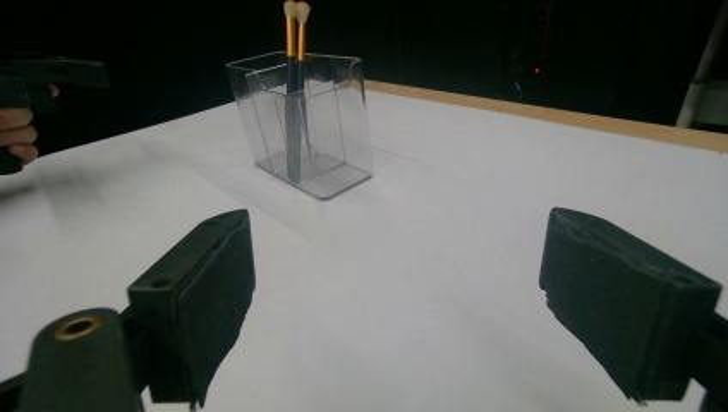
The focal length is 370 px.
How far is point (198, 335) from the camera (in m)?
0.068
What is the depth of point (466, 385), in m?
0.161
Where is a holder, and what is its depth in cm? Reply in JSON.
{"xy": [299, 98], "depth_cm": 26.5}
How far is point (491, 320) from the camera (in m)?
0.189
